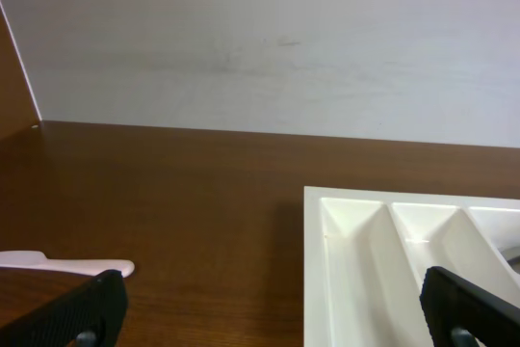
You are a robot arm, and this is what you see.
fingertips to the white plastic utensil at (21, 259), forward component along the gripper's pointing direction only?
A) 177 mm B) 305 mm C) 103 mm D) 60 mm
A) 177 mm
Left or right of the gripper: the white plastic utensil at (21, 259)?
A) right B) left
B) left
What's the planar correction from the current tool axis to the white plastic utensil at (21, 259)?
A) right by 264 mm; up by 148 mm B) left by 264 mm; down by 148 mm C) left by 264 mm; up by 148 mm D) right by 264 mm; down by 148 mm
B) left by 264 mm; down by 148 mm
